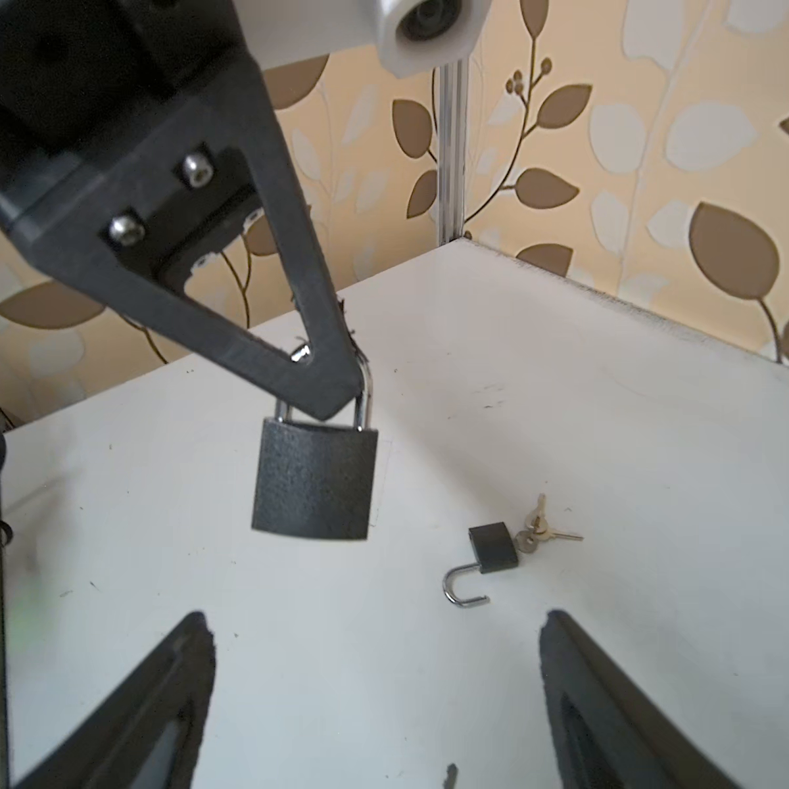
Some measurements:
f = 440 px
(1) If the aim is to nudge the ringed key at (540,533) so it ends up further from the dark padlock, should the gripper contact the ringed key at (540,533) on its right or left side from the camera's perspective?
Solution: left
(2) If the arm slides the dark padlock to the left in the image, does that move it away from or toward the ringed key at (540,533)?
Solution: away from
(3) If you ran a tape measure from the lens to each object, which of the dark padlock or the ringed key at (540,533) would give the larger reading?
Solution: the ringed key
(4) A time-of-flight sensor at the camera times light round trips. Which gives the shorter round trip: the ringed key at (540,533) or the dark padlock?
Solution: the dark padlock
